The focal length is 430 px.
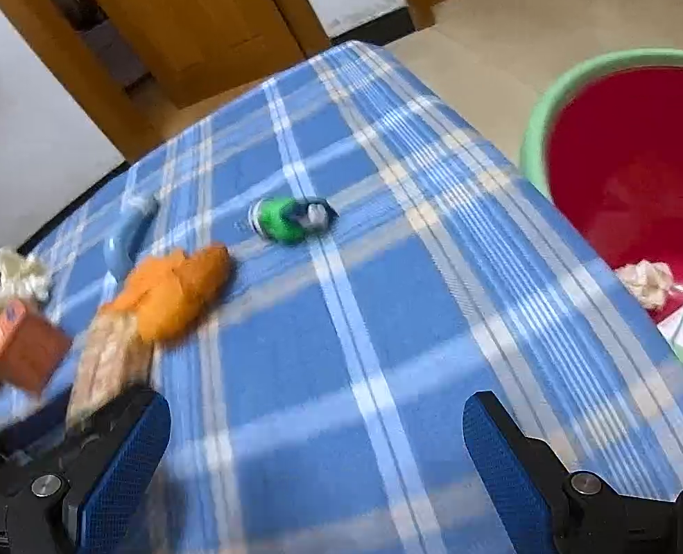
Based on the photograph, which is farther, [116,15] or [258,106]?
[116,15]

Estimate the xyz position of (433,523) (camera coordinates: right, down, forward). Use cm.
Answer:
(2.9, 7.5, 11.4)

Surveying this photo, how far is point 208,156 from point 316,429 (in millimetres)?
243

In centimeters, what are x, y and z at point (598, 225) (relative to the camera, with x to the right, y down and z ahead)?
(22.0, -4.4, 31.8)

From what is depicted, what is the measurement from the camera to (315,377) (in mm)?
163

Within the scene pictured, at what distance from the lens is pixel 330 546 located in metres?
0.120

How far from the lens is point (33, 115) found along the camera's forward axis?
4.401ft

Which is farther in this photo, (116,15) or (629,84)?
(116,15)

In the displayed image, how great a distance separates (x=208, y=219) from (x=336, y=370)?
0.146m

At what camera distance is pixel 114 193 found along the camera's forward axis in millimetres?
356

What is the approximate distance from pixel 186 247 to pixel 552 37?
1.513 m

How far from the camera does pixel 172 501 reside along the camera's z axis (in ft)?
0.494

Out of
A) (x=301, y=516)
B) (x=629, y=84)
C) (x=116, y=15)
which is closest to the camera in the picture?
(x=301, y=516)

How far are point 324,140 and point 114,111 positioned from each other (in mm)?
1667

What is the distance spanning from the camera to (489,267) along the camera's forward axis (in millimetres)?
161

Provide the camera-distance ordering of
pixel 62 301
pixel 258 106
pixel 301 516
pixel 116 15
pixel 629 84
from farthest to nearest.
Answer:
pixel 116 15 > pixel 258 106 > pixel 62 301 > pixel 629 84 > pixel 301 516

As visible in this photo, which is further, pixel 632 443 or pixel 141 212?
pixel 141 212

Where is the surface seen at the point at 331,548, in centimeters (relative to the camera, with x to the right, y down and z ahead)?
(-0.2, 8.8, 12.0)

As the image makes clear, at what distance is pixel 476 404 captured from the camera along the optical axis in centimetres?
10.9

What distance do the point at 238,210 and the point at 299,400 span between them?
13.5cm

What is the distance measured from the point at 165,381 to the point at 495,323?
0.498 ft

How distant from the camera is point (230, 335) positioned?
193 millimetres

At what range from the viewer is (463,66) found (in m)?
1.269
